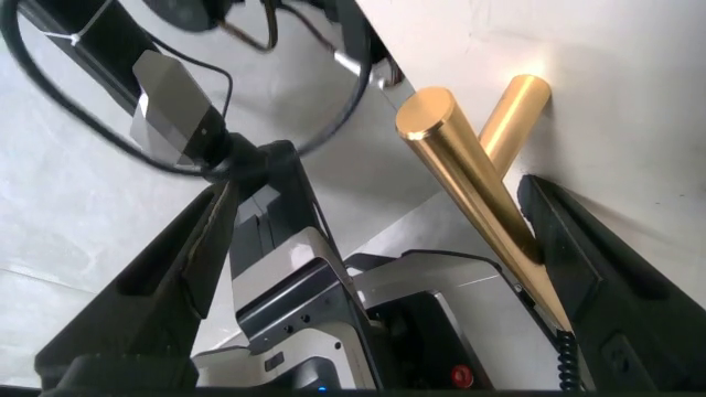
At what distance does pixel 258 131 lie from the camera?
0.688m

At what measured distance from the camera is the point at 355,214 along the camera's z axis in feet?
2.981

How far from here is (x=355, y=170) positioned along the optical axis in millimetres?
805

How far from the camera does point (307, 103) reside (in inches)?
26.09

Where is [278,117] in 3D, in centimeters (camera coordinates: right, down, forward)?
(-13.6, -15.1, 67.5)

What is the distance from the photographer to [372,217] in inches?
36.61

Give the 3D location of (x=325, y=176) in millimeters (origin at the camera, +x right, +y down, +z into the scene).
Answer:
(-56, -47, 803)

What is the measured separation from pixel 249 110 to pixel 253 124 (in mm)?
28

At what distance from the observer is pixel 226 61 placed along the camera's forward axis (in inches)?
23.03

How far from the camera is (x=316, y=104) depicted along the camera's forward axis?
0.667m

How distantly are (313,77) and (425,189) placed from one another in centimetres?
40.0

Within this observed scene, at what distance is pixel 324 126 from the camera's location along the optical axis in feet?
2.308

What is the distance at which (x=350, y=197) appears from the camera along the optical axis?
0.864 meters

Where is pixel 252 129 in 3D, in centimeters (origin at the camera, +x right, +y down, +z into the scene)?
(-18.8, -13.0, 68.5)
